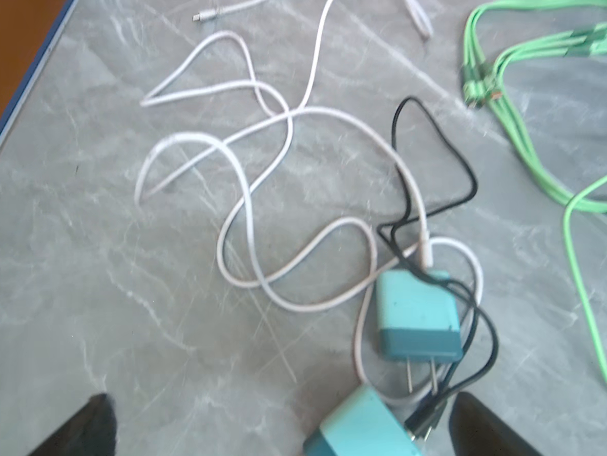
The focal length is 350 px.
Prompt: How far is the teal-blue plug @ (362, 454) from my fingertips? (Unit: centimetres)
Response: 9.4

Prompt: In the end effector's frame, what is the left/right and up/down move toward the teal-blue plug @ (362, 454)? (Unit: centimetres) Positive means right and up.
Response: (3.6, -8.0)

